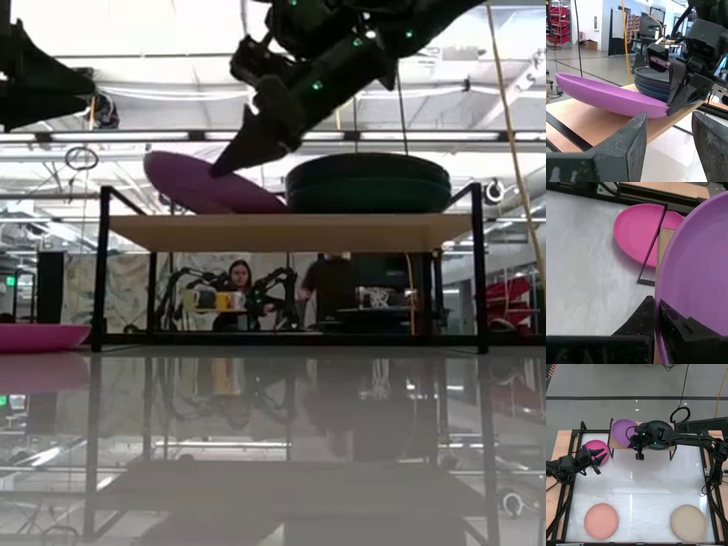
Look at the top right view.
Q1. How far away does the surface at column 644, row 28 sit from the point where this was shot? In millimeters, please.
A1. It's about 4054 millimeters away.

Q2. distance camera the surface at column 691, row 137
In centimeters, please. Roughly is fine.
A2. About 51 centimeters from the camera.

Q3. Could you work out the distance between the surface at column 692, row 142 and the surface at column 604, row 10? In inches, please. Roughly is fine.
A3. They're about 240 inches apart.

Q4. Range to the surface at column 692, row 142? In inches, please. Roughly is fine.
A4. 19 inches or so.

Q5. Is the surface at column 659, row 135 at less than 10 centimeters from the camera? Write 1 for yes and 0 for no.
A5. 0

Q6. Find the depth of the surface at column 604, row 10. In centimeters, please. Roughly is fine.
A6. It's about 571 centimeters away.

